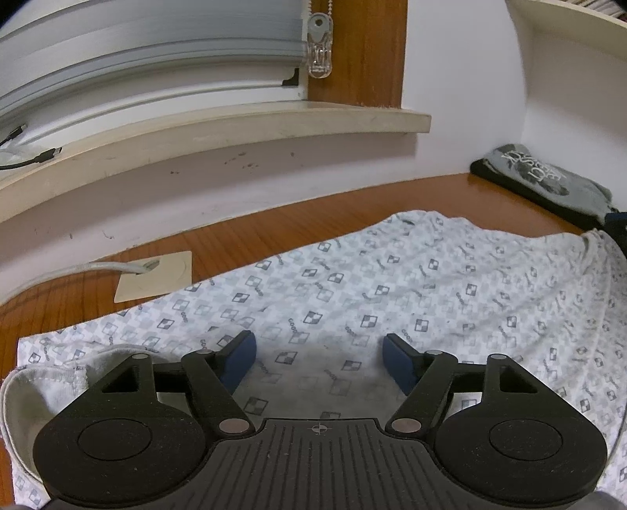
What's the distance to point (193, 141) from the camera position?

Relative to the camera, point (193, 141) sits at a depth of 7.9 in.

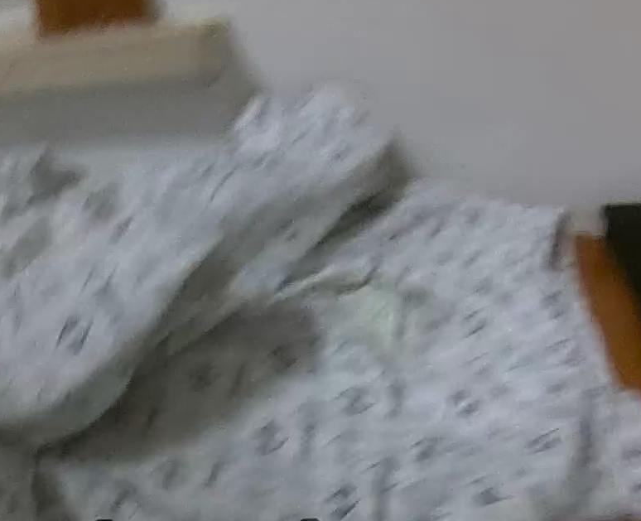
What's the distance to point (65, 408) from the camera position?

Relative to the camera, point (65, 408) sits at a depth of 7.1 in.

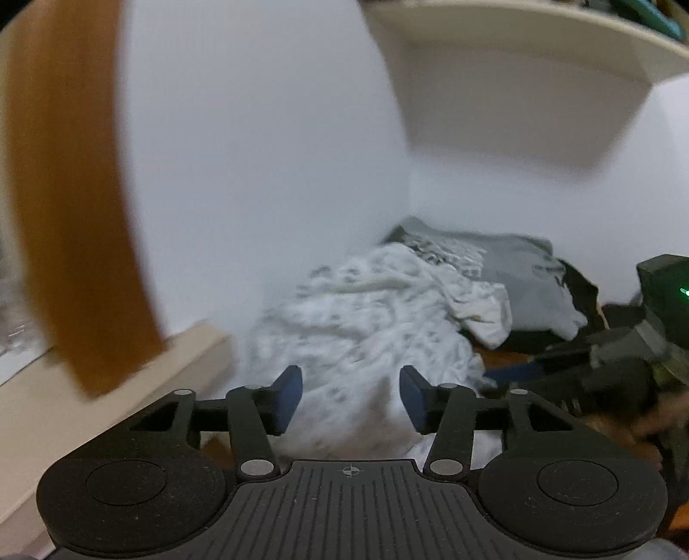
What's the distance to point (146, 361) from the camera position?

Relative to the camera, point (146, 361) sits at a depth of 7.1 in.

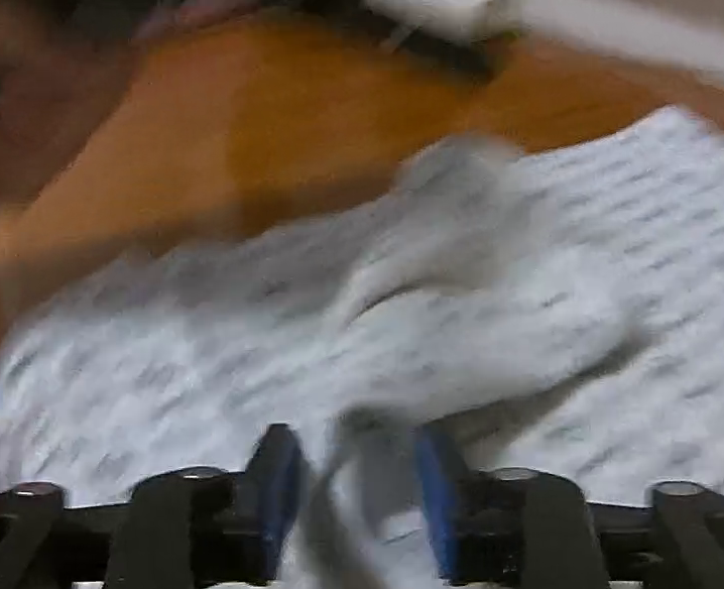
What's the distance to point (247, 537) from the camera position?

Relative to the camera, point (247, 537) sits at a depth of 3.5 in.

